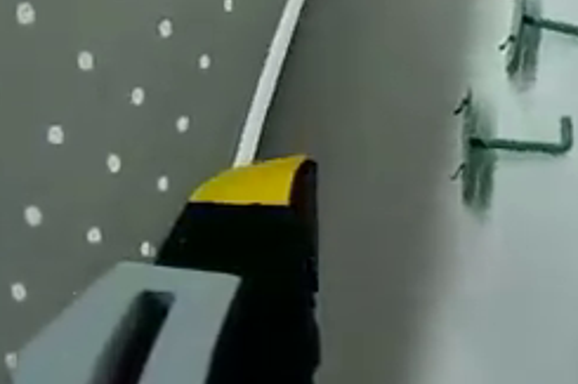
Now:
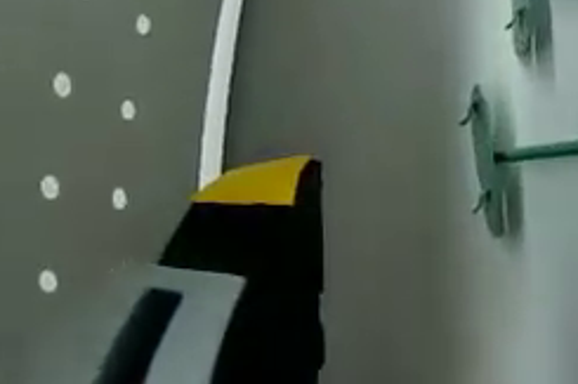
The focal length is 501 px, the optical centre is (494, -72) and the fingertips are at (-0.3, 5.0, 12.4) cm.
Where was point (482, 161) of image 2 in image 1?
[465, 142]
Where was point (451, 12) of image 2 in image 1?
[460, 35]
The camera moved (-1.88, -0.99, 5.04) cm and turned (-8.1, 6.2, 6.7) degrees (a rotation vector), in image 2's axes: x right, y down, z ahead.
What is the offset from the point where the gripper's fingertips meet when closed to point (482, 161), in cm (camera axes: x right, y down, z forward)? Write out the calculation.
Same point in image 1: (465, 142)
Lens distortion: large, but it has little effect on this depth
Without the rotation = (465, 142) rotated by (8.1, -6.2, -6.7) degrees = (433, 69)
Disparity in y = 69 - 161 = -92 px
Pixels from centre = 69 - (-72) = 141 px
Depth = (focal length × move down - pixels from centre × move ahead) / disparity = (501 × (-0.99) - 141 × 5.04) / (-92) = (-495.99 - 710.64) / (-92) = -1206.63 / (-92) = 13.1 cm
Right of the camera ≈ -0.3 cm
Down from the camera ≈ 6.6 cm
From the fingertips = (right, down, depth) - fingertips = (-0.3, 6.6, 13.1) - (-0.3, 5.0, 12.4) = (0.0, 1.6, 0.7) cm
Between the fingers? maybe
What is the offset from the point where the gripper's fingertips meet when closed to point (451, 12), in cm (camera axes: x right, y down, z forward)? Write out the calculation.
Same point in image 1: (460, 35)
Lens distortion: small
Without the rotation = (460, 35) rotated by (8.1, -6.2, -6.7) degrees = (415, -30)
Disparity in y = -30 - 12 = -42 px
Pixels from centre = -30 - (-72) = 42 px
Depth = (focal length × move down - pixels from centre × move ahead) / disparity = (501 × (-0.99) - 42 × 5.04) / (-42) = (-495.99 - 211.68) / (-42) = -707.67 / (-42) = 16.8 cm
Right of the camera = (x - centre x) × depth / focal length = (451 - 494) × 16.8 / 501 = -1.4 cm
Down from the camera = (y - centre y) × depth / focal length = (12 - (-72)) × 16.8 / 501 = 2.8 cm
From the fingertips = (right, down, depth) - fingertips = (-1.4, 2.8, 16.8) - (-0.3, 5.0, 12.4) = (-1.1, -2.2, 4.4) cm
Between the fingers? no
